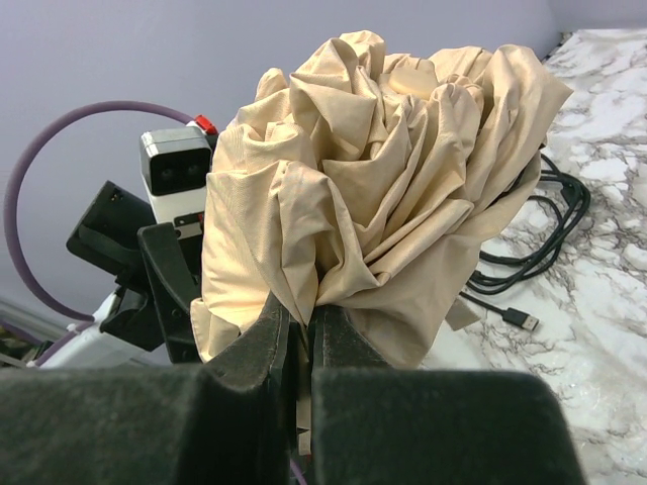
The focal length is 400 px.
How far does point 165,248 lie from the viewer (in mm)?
252

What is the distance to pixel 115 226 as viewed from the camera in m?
0.310

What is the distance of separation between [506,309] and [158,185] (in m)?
0.428

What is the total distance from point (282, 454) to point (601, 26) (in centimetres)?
89.3

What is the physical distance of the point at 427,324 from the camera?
0.400 ft

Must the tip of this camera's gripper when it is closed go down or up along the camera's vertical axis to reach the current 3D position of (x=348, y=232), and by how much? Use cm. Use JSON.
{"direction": "up", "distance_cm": 2.3}

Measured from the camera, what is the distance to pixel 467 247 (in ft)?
0.396

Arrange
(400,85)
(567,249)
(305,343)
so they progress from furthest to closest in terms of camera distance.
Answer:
(567,249) → (400,85) → (305,343)

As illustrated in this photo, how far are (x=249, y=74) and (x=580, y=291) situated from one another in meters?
0.553

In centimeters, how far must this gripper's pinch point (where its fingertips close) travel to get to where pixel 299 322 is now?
4.4

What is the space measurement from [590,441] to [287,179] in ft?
1.429

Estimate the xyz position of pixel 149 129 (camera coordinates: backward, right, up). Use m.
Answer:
(-0.599, -0.269, 0.174)

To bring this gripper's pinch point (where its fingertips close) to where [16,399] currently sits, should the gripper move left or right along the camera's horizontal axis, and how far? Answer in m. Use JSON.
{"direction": "left", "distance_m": 0.019}

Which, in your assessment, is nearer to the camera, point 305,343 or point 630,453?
point 305,343

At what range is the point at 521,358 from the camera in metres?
0.463

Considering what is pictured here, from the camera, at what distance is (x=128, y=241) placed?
318 millimetres

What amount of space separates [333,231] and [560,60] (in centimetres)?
80.3

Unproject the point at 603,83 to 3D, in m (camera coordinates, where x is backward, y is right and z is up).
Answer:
(-0.612, 0.432, 0.252)

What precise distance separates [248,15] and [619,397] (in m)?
0.666

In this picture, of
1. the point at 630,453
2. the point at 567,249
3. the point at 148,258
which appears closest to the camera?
the point at 148,258

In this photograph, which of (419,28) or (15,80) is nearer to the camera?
(15,80)

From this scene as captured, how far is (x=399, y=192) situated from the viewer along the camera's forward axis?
0.359 ft

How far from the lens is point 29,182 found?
22.58 inches

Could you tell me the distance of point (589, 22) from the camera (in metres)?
0.699

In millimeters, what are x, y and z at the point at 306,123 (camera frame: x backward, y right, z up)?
(-112, -5, 34)

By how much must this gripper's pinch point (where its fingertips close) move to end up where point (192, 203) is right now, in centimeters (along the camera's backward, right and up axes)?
(-13.1, -8.8, 4.9)

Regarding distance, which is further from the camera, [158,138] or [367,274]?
[158,138]
